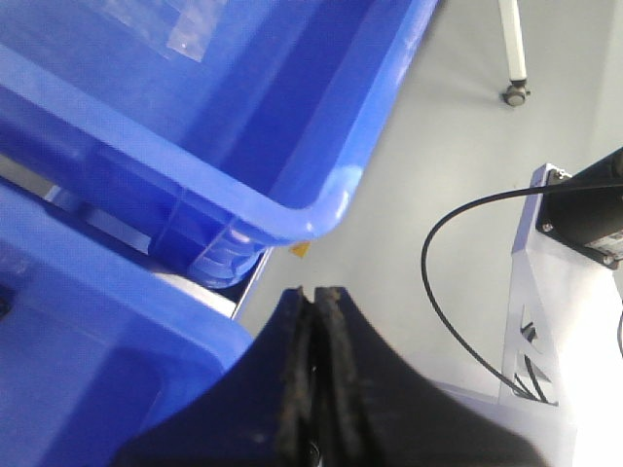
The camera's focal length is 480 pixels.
Query: Checking: how far is the surface at (x=484, y=297) from my camera right now? Use millimeters.
Result: 1369 mm
Query: Checking: how far is the surface at (x=516, y=142) from my camera right now? Use millimeters.
Result: 1616 mm
Query: Checking: how far is the surface at (x=172, y=241) from my camera right now? Use millimeters.
Result: 299 mm
